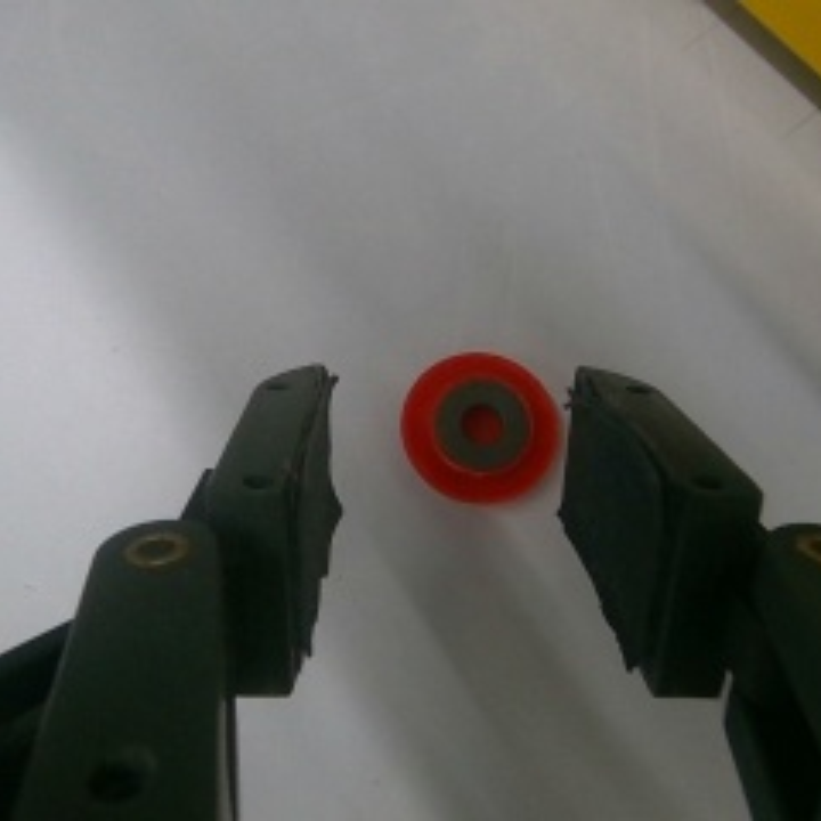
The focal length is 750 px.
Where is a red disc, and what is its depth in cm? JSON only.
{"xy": [480, 419], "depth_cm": 14.0}
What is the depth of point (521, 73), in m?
0.17
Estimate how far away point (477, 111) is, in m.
0.17
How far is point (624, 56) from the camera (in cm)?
17.1
